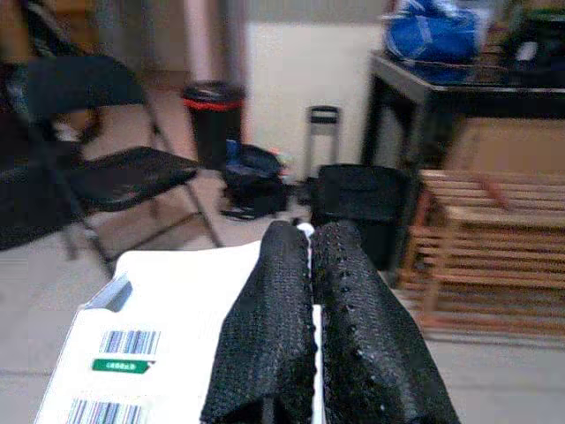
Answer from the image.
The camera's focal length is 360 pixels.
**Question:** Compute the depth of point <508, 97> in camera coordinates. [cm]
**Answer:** About 90.6cm.

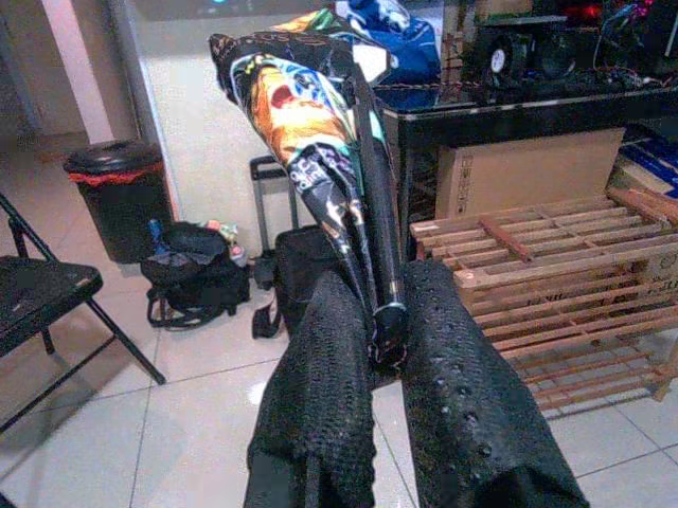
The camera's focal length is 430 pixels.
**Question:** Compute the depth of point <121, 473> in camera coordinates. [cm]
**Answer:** About 90.2cm.

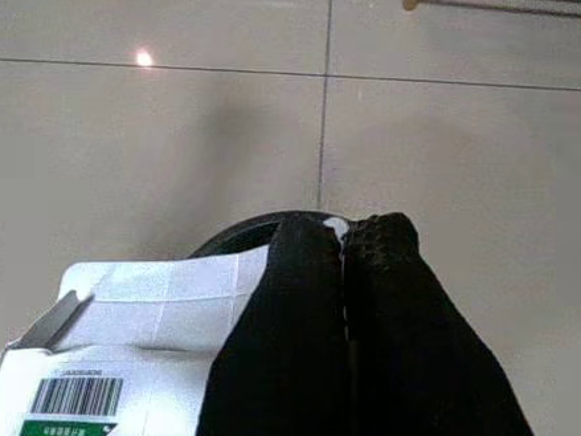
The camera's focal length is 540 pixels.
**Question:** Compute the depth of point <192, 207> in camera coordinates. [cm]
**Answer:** About 72.2cm.

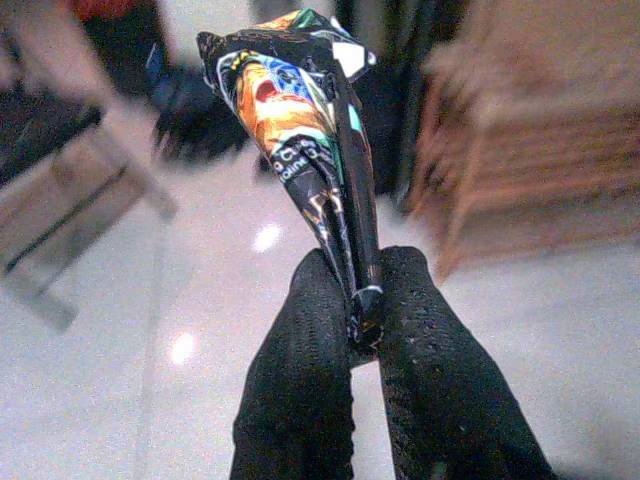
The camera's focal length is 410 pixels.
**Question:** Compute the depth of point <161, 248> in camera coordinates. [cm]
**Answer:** About 105.9cm.

